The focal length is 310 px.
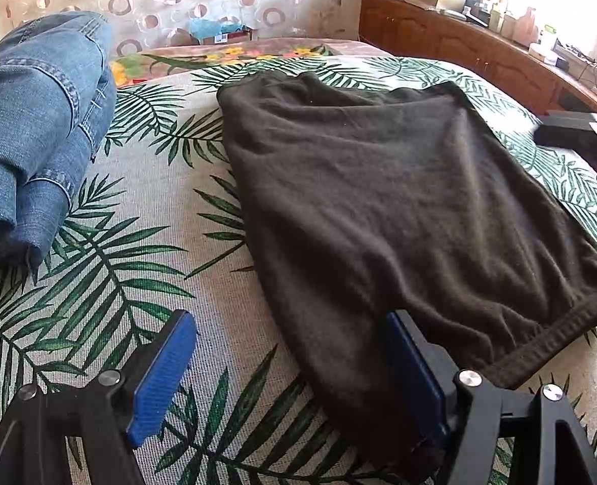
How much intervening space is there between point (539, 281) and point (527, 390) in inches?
2.38

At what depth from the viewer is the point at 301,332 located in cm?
11.5

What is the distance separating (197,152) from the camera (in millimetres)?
196

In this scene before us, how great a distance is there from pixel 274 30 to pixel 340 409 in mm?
2071

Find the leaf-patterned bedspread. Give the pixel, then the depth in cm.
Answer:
(120, 262), 13.8 cm

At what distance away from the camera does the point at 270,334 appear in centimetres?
12.2

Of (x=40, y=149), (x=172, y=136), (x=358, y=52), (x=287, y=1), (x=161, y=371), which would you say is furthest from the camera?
(x=287, y=1)

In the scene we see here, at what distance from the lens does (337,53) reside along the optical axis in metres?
1.120

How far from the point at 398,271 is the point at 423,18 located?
1811 millimetres

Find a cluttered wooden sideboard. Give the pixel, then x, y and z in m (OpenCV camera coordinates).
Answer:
[449,34], at (0.774, -1.043, 1.189)

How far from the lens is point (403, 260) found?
13.5 centimetres

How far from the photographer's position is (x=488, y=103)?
0.985ft

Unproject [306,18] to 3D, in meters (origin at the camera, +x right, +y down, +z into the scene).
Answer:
(0.062, -1.419, 1.619)

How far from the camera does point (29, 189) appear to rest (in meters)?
0.113

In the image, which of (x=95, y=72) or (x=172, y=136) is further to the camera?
(x=172, y=136)

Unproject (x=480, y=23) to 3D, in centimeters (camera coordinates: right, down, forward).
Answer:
(99.1, -117.0, 116.2)

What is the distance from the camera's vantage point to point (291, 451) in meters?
0.093

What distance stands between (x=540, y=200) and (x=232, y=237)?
20.3 cm

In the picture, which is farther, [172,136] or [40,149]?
[172,136]
